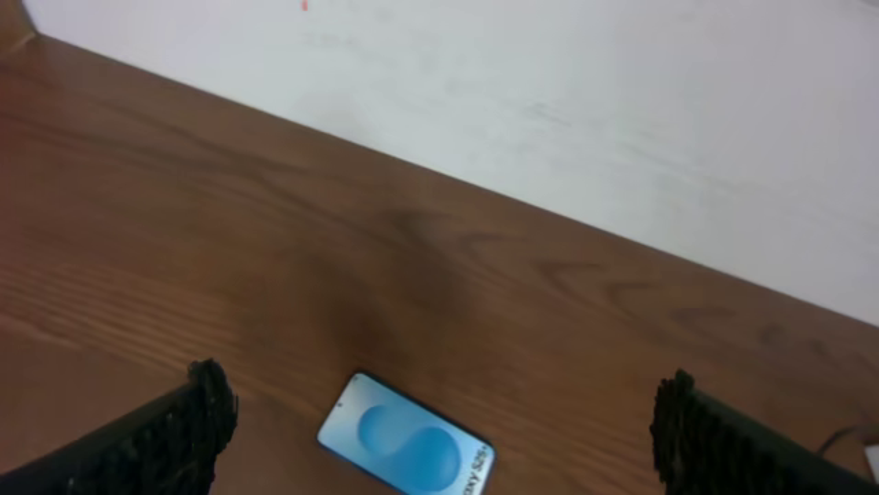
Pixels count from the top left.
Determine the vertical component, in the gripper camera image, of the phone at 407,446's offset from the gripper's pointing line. According to the wrist camera, the phone at 407,446 sits relative to the claw's center line at 274 mm down.
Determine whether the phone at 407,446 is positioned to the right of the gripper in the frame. no
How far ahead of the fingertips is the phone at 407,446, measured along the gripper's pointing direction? For the fingertips to be even with the phone at 407,446, the arm must advance 219 mm.
